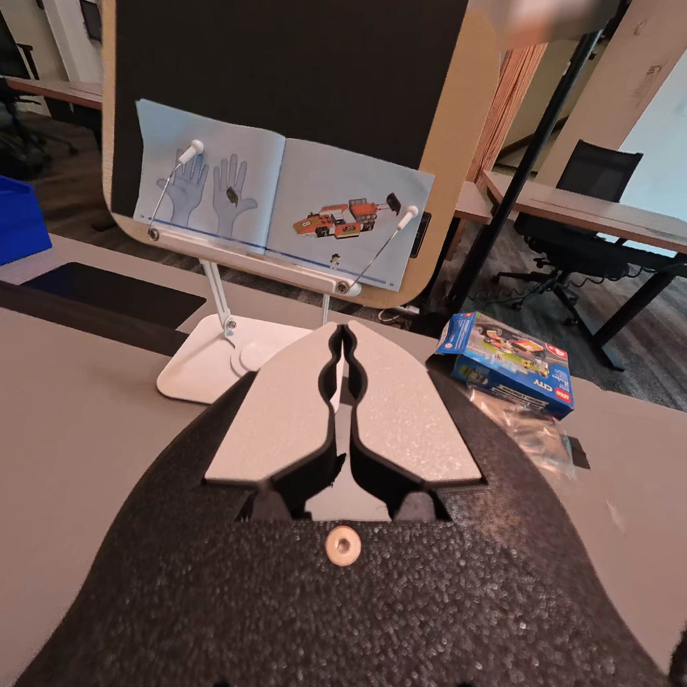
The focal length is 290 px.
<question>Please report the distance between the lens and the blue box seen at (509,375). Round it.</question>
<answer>about 41 centimetres</answer>
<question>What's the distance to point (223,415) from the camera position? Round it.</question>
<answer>about 8 centimetres</answer>
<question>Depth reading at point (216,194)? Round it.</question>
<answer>about 27 centimetres</answer>
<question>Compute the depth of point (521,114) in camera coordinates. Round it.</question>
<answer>about 480 centimetres</answer>
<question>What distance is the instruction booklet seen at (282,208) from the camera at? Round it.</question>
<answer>about 27 centimetres</answer>
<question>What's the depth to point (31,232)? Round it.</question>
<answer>about 48 centimetres</answer>
